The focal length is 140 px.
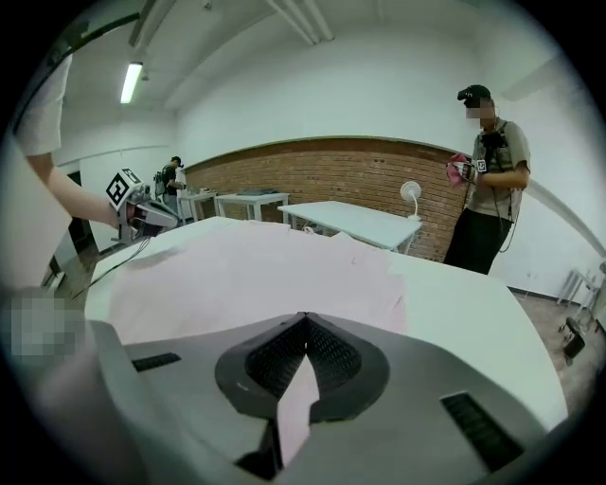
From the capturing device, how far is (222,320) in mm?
159

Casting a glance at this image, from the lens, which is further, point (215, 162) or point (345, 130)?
point (215, 162)

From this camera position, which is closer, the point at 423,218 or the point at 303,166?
the point at 423,218

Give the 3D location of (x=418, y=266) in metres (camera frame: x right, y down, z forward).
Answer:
(0.275, 0.054, 0.304)

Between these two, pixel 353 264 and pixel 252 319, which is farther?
pixel 353 264

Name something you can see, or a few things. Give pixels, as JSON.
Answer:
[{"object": "cap", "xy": [476, 92]}]

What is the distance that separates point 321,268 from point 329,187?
5.128ft

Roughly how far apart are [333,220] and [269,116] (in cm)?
177.8

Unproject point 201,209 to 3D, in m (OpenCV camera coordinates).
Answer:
(-2.516, -0.834, 2.892)

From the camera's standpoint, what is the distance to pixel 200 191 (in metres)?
2.518

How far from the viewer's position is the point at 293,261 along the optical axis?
298 mm

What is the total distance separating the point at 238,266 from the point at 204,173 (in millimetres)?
3357

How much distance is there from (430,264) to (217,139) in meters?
3.065

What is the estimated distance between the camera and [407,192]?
872 mm

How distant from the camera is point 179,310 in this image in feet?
0.543

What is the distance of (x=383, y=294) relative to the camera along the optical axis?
0.732 feet

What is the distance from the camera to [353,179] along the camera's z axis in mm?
1489

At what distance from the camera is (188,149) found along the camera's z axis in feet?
7.447
